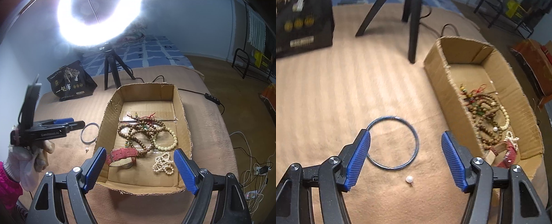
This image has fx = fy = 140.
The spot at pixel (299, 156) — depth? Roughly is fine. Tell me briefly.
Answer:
The spot at pixel (299, 156) sits 13 cm from the camera.
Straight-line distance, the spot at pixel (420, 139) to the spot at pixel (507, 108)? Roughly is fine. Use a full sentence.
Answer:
Measured point to point, the spot at pixel (420, 139) and the spot at pixel (507, 108) are 21 cm apart.
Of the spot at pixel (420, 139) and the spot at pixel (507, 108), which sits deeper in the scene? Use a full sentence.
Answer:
From the camera's viewpoint, the farther of the spot at pixel (420, 139) and the spot at pixel (507, 108) is the spot at pixel (507, 108).
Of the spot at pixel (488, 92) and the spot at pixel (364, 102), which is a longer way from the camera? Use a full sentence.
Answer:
Of the spot at pixel (488, 92) and the spot at pixel (364, 102), the more remote from the camera is the spot at pixel (488, 92).
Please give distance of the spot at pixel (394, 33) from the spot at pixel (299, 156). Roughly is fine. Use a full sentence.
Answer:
Measured in 3D, the distance from the spot at pixel (394, 33) to the spot at pixel (299, 156) is 28 cm.
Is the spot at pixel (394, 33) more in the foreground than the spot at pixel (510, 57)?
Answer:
yes
